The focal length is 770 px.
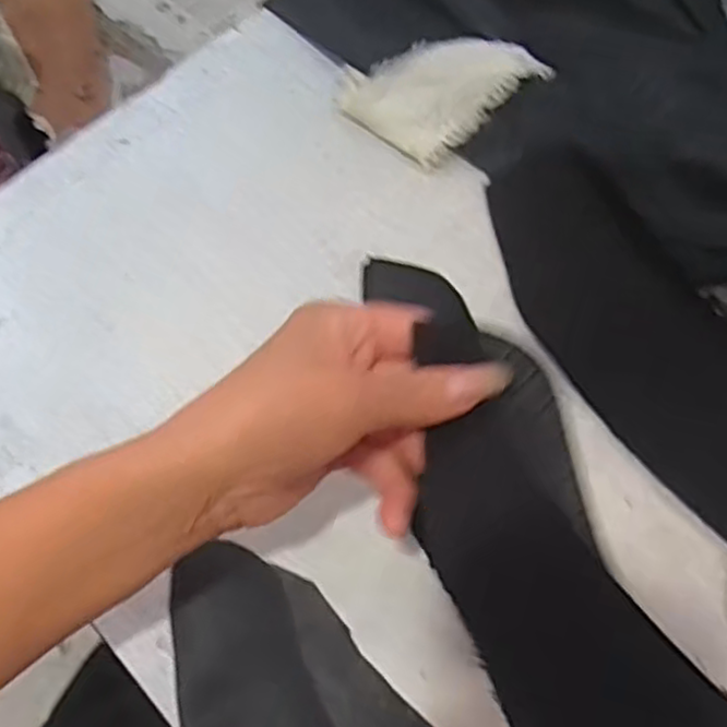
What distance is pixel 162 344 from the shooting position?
1.294 ft

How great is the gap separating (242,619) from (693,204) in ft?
0.925

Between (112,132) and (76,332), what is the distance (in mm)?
130

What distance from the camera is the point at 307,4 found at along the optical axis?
0.487 m

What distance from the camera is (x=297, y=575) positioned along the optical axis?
13.40 inches

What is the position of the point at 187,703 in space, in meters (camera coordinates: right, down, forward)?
(-0.073, 0.141, 0.319)

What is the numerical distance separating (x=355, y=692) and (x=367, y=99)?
1.004 feet

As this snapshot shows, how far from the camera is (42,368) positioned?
0.392 m

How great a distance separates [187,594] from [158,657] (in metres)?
0.028

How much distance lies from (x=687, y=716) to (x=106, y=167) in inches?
15.69

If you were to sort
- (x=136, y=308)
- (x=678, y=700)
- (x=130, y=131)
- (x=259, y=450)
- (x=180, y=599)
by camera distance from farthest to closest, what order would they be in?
(x=130, y=131) > (x=136, y=308) > (x=180, y=599) > (x=678, y=700) > (x=259, y=450)

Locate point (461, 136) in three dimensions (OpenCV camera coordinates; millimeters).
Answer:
(54, -125, 423)

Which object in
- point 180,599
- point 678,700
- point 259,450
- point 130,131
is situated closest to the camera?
point 259,450

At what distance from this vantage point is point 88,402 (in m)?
0.383

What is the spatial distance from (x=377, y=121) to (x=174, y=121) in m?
0.121

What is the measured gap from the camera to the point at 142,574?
0.264 m

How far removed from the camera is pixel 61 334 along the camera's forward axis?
399mm

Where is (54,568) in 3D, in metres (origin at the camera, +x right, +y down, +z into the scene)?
(-0.099, 0.065, 0.245)

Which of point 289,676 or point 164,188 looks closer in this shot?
point 289,676

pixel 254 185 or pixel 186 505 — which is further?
pixel 254 185

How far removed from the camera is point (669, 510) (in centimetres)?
34.2

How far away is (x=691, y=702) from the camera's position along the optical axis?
307 mm

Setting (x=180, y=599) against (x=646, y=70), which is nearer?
(x=180, y=599)
